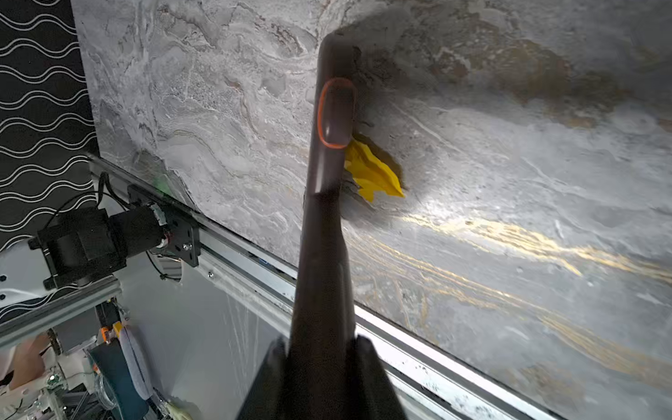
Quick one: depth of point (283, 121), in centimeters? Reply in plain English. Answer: The distance between the lens and point (283, 121) is 28.1 cm.
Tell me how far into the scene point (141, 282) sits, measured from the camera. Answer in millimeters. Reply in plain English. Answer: The range from the camera to point (141, 282) is 620 mm.
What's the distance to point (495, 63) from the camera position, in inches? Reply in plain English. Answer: From where the picture was taken, point (495, 63) is about 6.9 in away.
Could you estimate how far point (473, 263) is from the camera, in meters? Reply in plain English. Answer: The camera sees point (473, 263) at a depth of 0.219 m.
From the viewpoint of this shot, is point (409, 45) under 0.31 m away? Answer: yes
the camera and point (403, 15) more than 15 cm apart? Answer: yes
